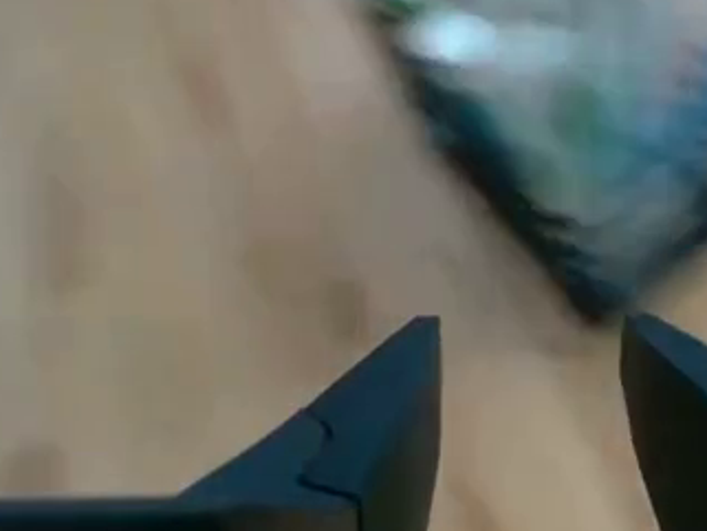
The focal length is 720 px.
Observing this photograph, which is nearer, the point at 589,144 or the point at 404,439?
the point at 404,439

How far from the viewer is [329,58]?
1.308 ft

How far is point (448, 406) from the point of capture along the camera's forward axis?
0.979ft

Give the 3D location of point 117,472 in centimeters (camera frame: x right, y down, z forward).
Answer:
(-10.4, 9.3, 34.9)

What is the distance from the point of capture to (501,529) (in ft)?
0.893

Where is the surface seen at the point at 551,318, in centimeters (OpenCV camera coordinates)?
(8.4, 2.2, 29.4)

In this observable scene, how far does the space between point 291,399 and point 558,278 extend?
5.09 inches

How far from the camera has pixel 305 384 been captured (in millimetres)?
329

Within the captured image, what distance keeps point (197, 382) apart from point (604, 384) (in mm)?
187

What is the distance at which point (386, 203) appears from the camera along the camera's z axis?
1.140 ft

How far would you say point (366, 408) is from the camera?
0.075m

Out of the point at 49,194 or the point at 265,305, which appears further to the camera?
the point at 49,194

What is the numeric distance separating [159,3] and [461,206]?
0.865 feet

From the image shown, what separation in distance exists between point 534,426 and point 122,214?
252 millimetres

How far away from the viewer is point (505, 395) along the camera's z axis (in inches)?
11.41

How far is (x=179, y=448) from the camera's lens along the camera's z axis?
0.342 metres

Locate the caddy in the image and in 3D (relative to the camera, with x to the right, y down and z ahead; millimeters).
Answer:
(602, 186), at (75, -24, 205)

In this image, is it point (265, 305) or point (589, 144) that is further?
point (265, 305)
